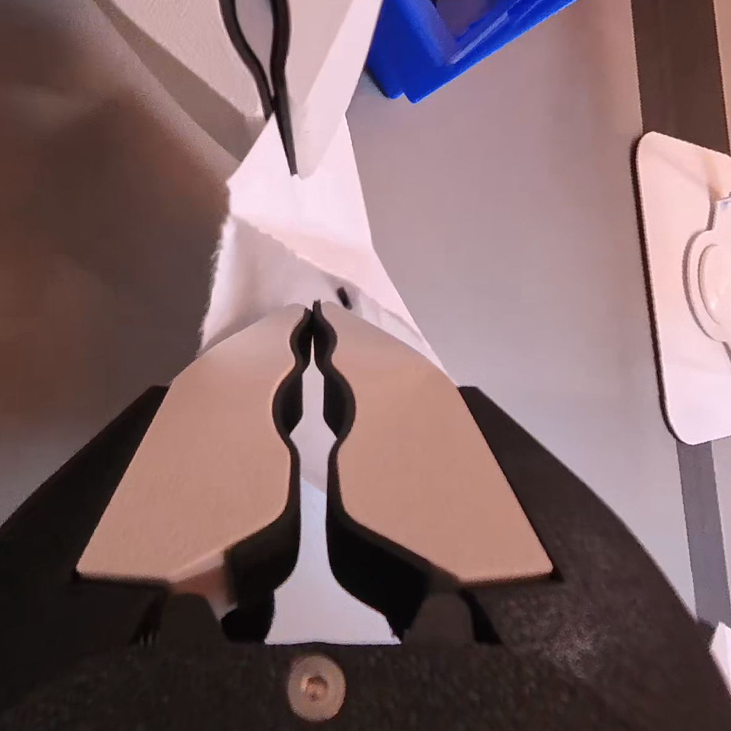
am i right that the surface at (15,386) is further from camera than the surface at (107,502) Yes
Say the depth of the surface at (676,138). Report lengths in centimetres. Answer in a sentence. I'd estimate 40.7 cm.
which one is more distant the surface at (396,49) or the surface at (449,198)
Answer in a sentence. The farther one is the surface at (449,198).
Can you tell if the surface at (165,307) is more than 10 cm away from the camera? Yes
The surface at (519,570) is how far from the camera, in centimetres? Tell me briefly. Somewhere near 6.8 cm.
Estimate the true distance between the surface at (676,138) and the surface at (107,502). Report lengths in centimetres. Tell me briefly. Looks like 48.0 cm.
how far is it the surface at (449,198) to the surface at (15,386)
Report lengths in centimetres. Tell me briefly. Somewhere around 21.8 cm.
